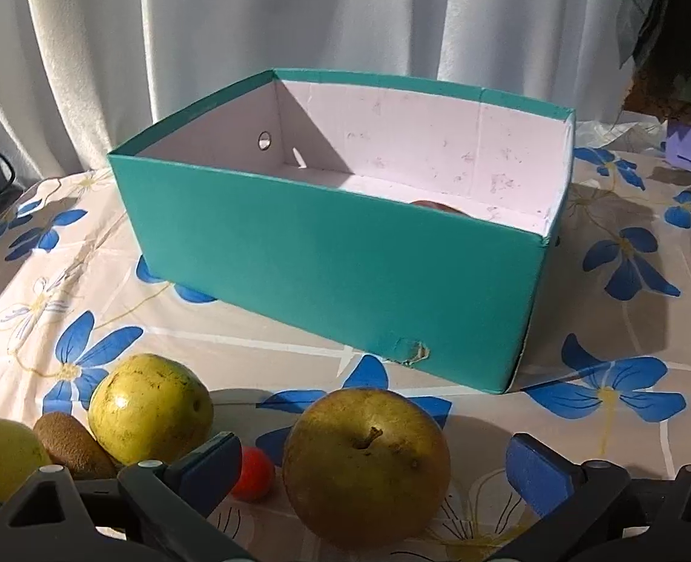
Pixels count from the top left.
From this vantage point, how far off is the point at column 404, row 20?
(A) 166 mm (B) 276 mm (C) 456 mm (D) 754 mm
(C) 456 mm

From this vantage point, how far off is the point at column 289, row 467?
(A) 289 mm (B) 495 mm (C) 168 mm
(C) 168 mm

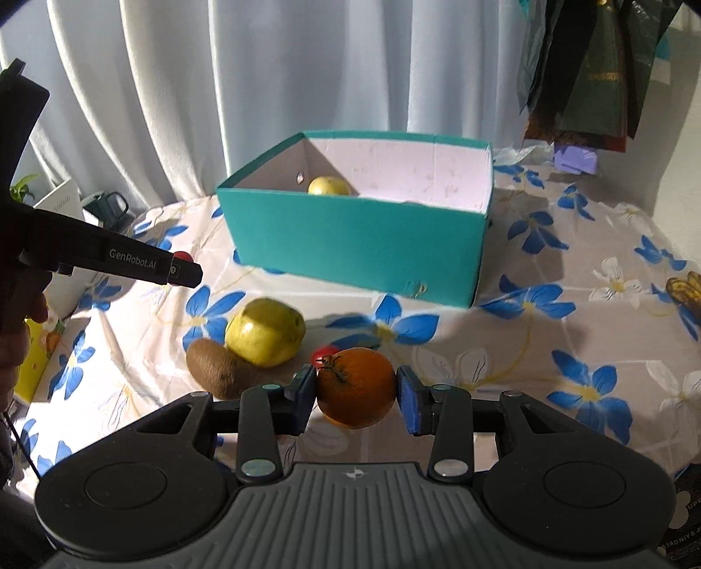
From this vantage point, how far off is the point at column 344, row 418?
(A) 116 mm (B) 170 mm (C) 250 mm (D) 79 mm
(A) 116 mm

From this vantage point, how far off is the point at column 539, row 117?
(A) 199 mm (B) 386 mm
(B) 386 mm

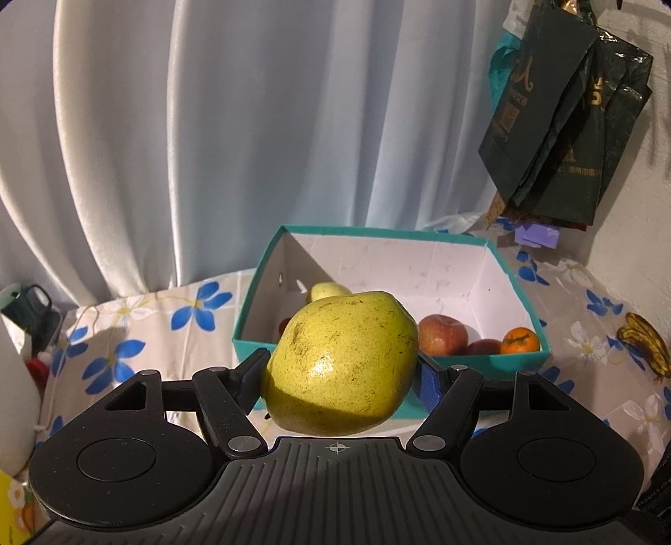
From this vantage point, how far off is the point at column 284, row 141?
(A) 200 mm (B) 45 mm (C) 424 mm (D) 95 mm
(C) 424 mm

From this vantage point, how far off is the point at column 371, row 135?
(A) 1523 mm (B) 477 mm (C) 852 mm
(B) 477 mm

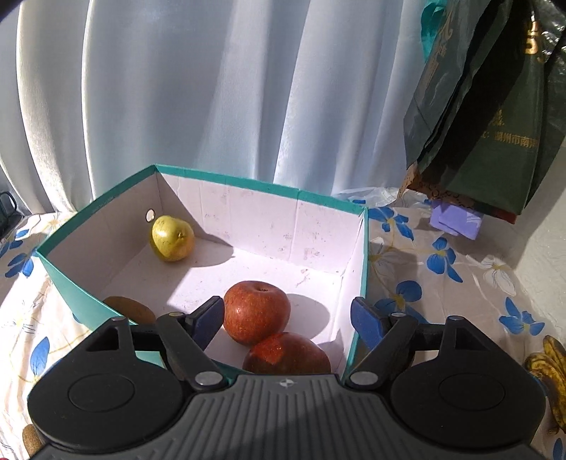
From this vantage point, how far off is the point at column 138, row 197?
(A) 310 mm (B) 593 mm (C) 162 mm
(A) 310 mm

From this vantage point, how far off is the point at column 322, row 205?
(A) 289 mm (B) 625 mm
(A) 289 mm

